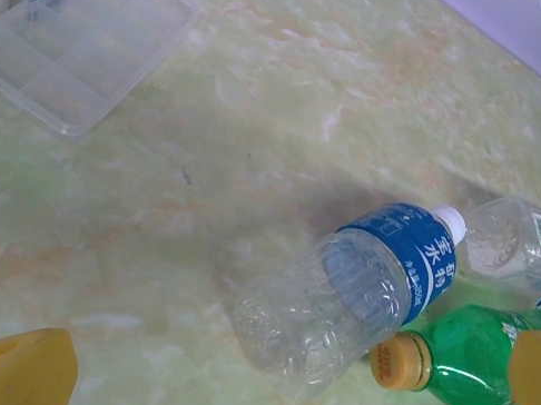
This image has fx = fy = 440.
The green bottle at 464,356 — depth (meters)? 0.242 m
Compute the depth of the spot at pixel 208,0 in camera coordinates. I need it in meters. 0.311 m
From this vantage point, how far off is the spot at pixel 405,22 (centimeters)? 42.7 cm
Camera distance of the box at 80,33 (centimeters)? 24.4 cm
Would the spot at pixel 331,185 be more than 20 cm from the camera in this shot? yes
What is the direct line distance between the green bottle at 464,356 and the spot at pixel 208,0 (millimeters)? 286 mm
